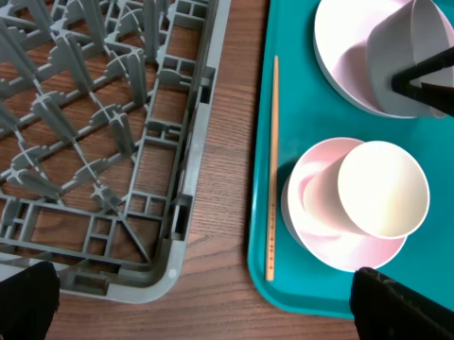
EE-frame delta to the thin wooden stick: right 8 centimeters, up 2 centimeters, forward 28 centimeters
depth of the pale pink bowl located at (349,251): 27 centimeters
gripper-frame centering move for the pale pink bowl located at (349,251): right 13 centimeters, down 11 centimeters
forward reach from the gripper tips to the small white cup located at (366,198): 13 centimeters
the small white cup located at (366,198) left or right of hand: right
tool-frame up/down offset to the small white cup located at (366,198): down 5 centimeters
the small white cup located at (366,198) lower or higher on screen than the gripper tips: higher
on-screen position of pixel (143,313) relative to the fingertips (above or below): below
